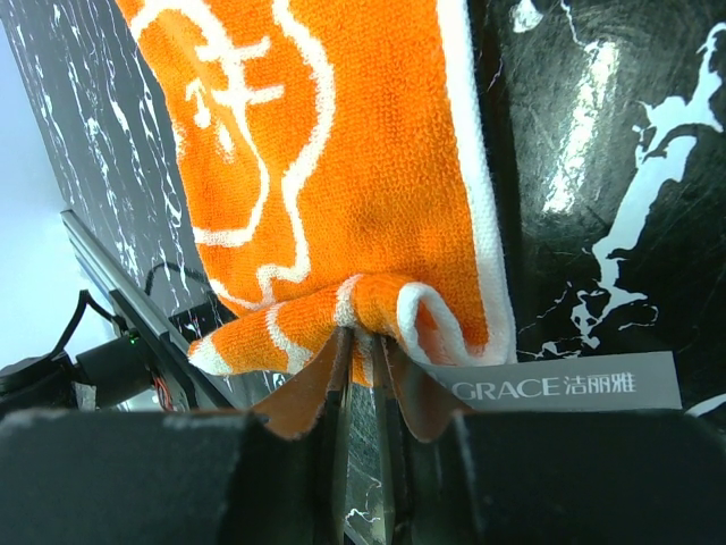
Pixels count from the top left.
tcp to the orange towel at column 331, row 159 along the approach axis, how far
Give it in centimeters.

The approach-axis offset between the TCP and the orange towel at column 331, row 159 is 2.4 centimeters.

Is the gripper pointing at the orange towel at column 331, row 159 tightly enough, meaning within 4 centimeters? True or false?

false

